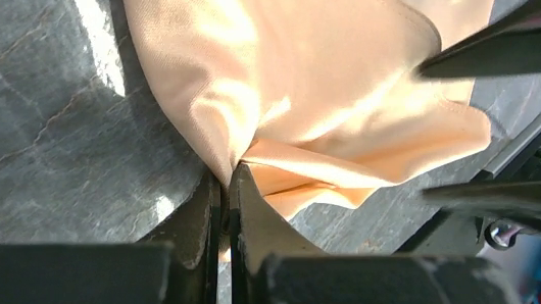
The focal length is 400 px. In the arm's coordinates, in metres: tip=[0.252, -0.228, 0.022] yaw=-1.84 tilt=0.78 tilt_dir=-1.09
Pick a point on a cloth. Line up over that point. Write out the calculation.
Cloth: at (288, 0)
Spot straight below the gripper: (203, 157)
Offset right in the picture ≈ 0.041 m
Offset up in the picture ≈ 0.059 m
Picture right, in the arm's axes = (cos(yaw), sin(yaw)) = (cos(-1.84), sin(-1.84)) = (-0.266, -0.964)
Picture up, in the arm's axes = (-sin(yaw), cos(yaw)) = (0.964, -0.266)
Move = offset right × picture right + offset up × picture up = 0.041 × (-0.266, -0.964) + 0.059 × (0.964, -0.266) = (0.046, -0.055) m
Goal = tip + move = (0.252, -0.228) + (0.046, -0.055) = (0.298, -0.283) m
Distance to move = √(0.046² + (-0.055)²) = 0.072 m
Lined up before the move (within 0.02 m)? 0.072 ≥ 0.02, so no
